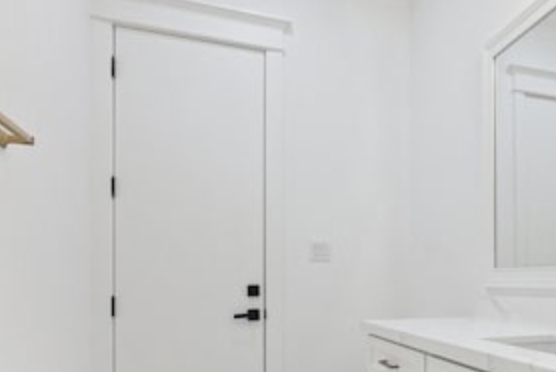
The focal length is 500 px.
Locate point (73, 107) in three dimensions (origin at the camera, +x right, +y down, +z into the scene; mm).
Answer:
(-794, -292, 2489)

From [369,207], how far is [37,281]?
1631mm

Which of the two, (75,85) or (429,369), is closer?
(429,369)

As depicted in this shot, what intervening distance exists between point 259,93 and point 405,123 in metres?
0.83

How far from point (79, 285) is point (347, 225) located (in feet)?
4.28

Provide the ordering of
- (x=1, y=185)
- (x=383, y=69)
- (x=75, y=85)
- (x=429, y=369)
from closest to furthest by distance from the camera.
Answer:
(x=429, y=369) < (x=1, y=185) < (x=75, y=85) < (x=383, y=69)

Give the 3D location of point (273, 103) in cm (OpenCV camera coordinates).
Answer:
(2, -42, 289)

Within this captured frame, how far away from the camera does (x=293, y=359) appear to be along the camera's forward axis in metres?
2.66

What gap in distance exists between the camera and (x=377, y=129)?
2.95m

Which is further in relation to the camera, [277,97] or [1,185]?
[277,97]

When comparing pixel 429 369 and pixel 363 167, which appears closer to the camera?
pixel 429 369

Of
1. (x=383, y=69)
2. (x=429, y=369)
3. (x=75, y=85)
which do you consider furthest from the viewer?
(x=383, y=69)

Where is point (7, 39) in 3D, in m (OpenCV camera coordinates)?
(-0.72, -0.39, 1.78)

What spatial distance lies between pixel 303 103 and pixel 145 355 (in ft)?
5.02

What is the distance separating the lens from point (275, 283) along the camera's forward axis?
271 centimetres

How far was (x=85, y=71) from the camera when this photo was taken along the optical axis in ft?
8.92

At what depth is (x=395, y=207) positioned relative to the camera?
289 cm

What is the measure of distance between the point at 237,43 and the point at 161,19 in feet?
1.17

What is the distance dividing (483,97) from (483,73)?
104 millimetres

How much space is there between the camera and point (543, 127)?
5.84 ft

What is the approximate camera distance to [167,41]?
2896 millimetres

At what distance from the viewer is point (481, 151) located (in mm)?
2133

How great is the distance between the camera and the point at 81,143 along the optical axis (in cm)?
258
